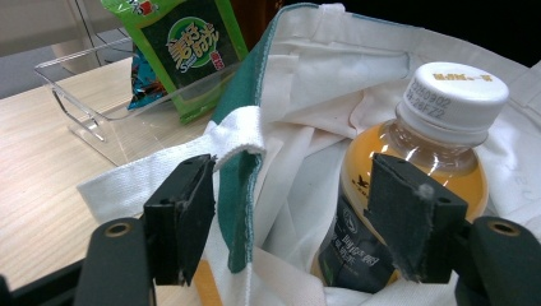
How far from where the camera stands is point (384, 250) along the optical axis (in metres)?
0.128

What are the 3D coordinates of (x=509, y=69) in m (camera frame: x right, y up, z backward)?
(0.212, 0.074, -0.244)

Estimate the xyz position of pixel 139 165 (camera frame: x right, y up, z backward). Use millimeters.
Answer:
(-59, -5, -124)

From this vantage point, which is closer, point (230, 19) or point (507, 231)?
point (507, 231)

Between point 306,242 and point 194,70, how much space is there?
215 mm

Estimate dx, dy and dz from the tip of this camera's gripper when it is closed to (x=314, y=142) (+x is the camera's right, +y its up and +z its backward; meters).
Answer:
(0.040, 0.015, -0.201)

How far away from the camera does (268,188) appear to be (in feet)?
0.853

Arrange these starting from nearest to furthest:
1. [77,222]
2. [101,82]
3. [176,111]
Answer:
1. [77,222]
2. [176,111]
3. [101,82]

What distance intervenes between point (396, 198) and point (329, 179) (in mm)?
207

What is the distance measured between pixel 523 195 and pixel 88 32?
5.793 feet

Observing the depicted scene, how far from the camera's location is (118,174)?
12.5 centimetres

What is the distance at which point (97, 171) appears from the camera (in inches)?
11.16

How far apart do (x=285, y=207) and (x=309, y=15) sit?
0.159 metres

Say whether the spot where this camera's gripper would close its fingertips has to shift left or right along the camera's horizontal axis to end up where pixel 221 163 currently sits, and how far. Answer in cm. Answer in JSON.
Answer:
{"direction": "left", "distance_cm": 2.7}

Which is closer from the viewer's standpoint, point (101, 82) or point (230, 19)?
point (230, 19)

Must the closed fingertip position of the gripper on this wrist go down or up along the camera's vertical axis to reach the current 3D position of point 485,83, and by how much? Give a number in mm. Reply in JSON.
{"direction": "up", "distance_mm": 26}

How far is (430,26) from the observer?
0.282 meters

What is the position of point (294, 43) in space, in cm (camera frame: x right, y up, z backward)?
(1.9, 8.8, -22.1)

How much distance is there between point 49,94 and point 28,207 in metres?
0.216

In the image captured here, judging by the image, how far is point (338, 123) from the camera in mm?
312

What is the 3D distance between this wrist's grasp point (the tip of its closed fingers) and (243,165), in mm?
23

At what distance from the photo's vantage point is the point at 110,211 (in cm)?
13.3

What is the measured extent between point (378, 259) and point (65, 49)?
1850 mm

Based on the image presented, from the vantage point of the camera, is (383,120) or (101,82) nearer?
(383,120)

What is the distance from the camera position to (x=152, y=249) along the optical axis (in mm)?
64

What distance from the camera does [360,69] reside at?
266 millimetres

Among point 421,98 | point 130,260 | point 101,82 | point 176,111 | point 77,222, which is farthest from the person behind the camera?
point 101,82
